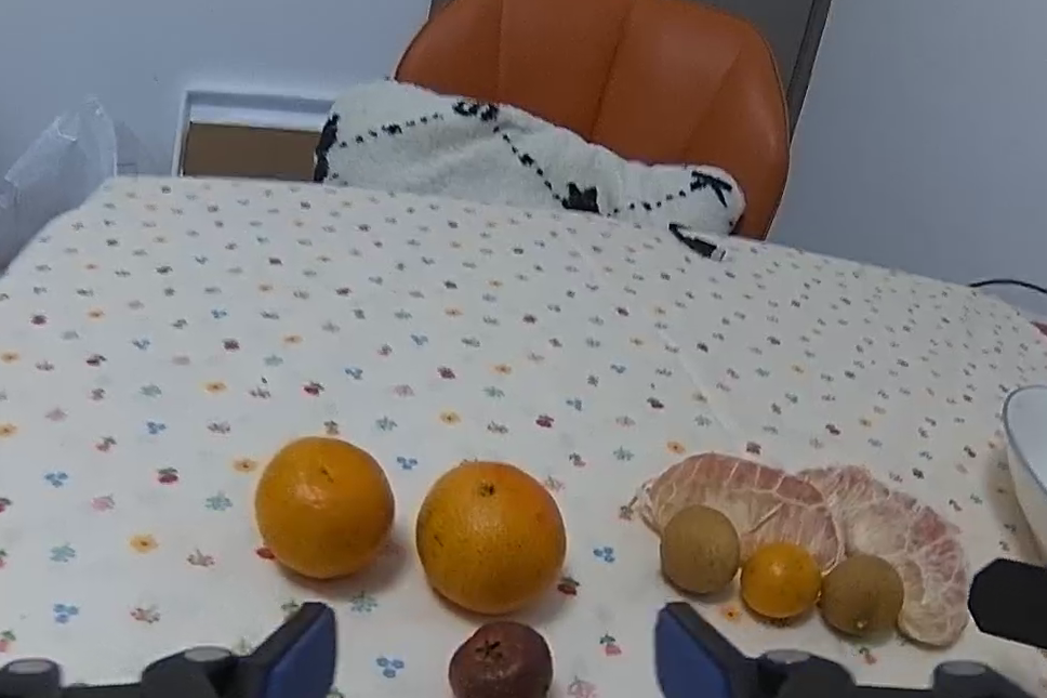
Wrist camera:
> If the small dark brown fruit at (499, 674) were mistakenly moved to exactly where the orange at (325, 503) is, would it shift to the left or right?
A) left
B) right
A
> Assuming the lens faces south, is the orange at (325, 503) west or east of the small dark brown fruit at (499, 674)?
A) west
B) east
B
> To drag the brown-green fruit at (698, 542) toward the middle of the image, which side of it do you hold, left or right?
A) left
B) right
A
